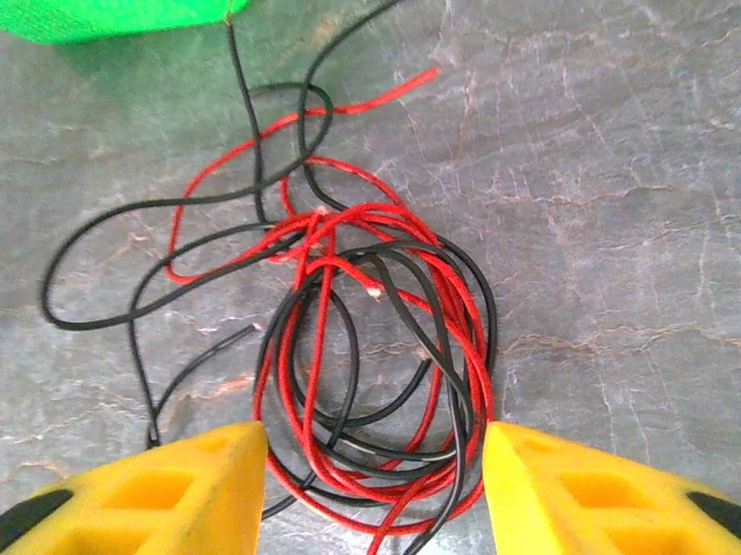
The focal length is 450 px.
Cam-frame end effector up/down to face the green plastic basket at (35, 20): up
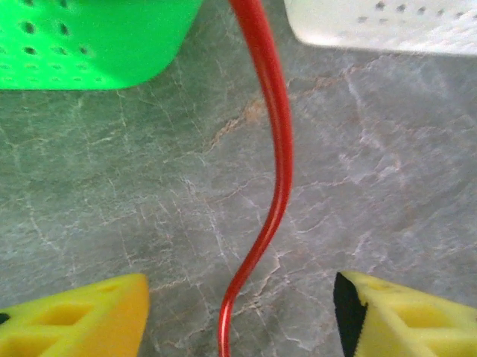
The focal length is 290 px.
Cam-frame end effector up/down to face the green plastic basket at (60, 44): up
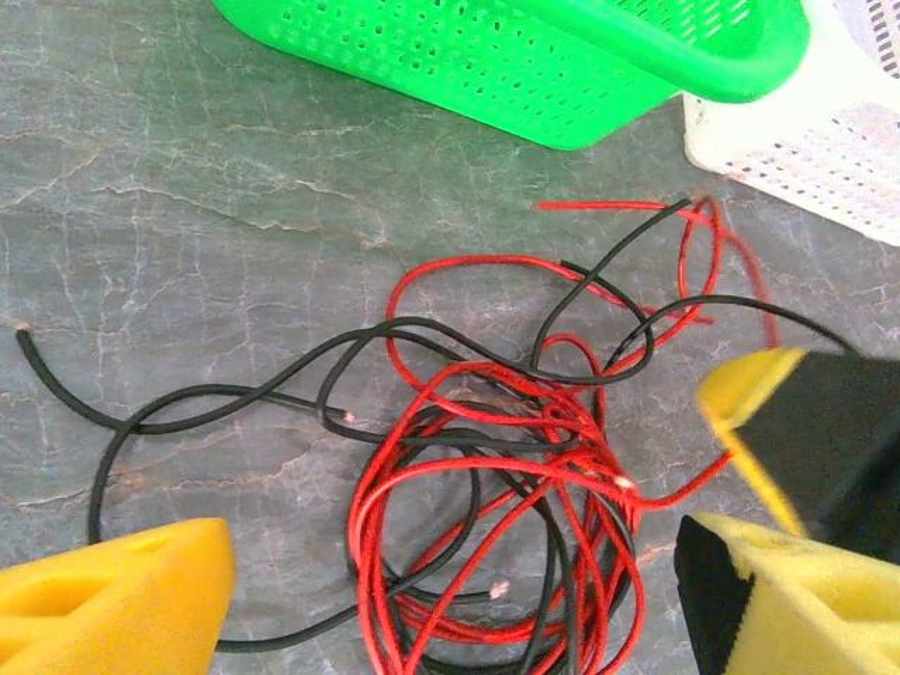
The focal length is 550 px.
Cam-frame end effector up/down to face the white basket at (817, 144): up
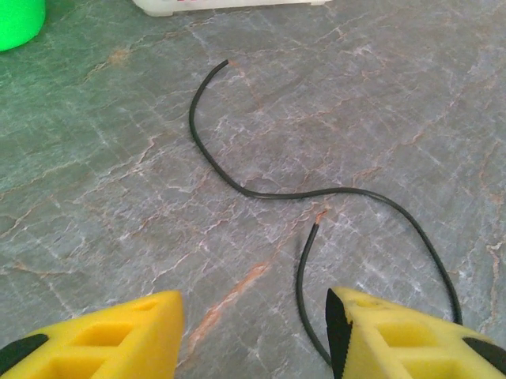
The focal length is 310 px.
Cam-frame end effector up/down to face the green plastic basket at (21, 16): up
